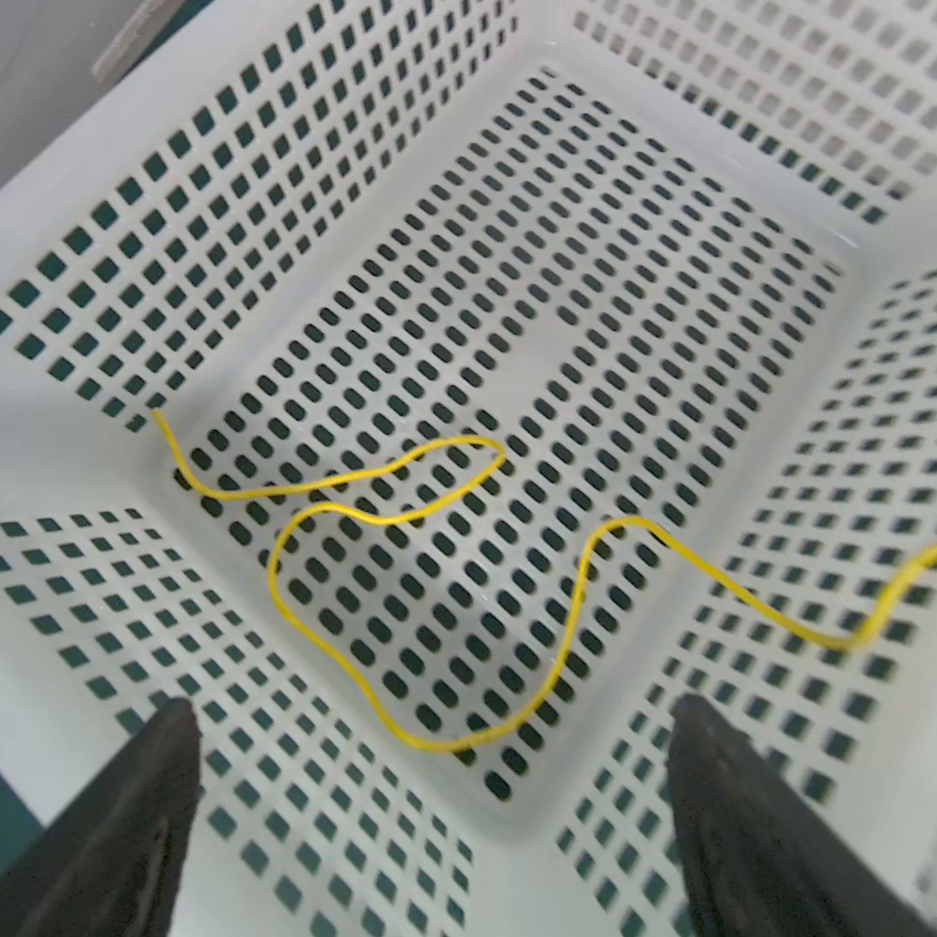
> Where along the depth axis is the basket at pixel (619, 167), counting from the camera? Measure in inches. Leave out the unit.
11.5
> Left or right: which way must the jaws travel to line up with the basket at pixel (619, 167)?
right
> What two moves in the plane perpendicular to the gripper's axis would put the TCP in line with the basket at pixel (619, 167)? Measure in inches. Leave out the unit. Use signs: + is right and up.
3.6, 1.5
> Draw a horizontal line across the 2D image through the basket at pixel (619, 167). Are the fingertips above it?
no
